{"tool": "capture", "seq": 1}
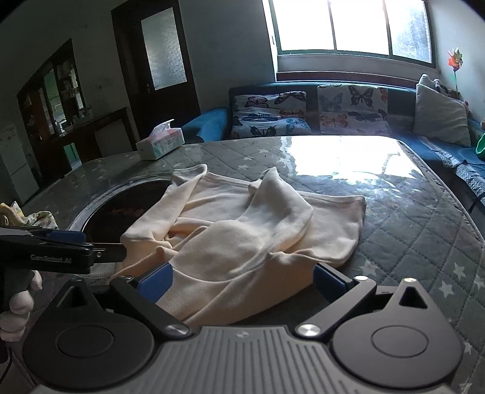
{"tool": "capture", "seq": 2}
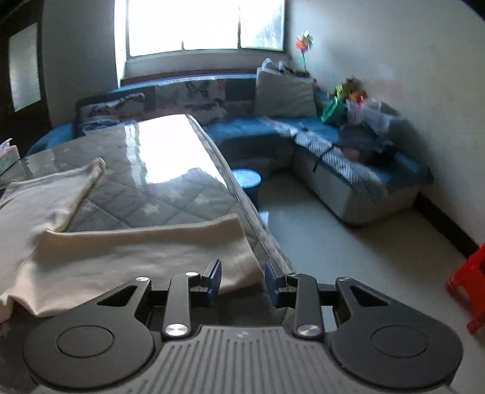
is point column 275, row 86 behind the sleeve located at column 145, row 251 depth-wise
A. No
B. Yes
B.
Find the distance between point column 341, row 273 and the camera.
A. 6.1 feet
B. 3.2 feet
B.
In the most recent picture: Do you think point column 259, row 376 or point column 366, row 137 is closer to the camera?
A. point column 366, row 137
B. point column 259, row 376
B.
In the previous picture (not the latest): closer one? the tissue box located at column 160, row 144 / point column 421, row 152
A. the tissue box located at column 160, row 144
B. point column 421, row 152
A.
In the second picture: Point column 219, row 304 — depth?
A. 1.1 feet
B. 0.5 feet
B.
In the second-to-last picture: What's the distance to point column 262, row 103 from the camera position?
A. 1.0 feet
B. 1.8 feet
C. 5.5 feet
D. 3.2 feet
C.
